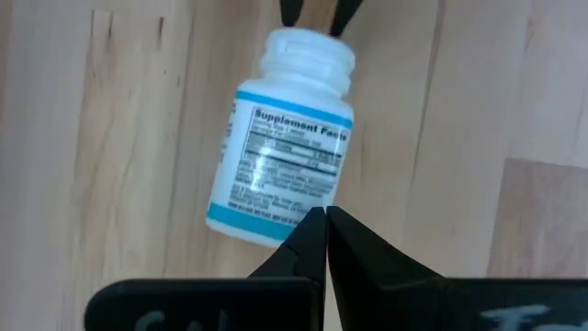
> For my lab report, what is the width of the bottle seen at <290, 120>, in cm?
roughly 4.6 cm
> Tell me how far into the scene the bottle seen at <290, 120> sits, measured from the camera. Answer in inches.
Approximately 4.3 in.
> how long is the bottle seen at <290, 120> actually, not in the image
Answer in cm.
I'd say 8.1 cm.
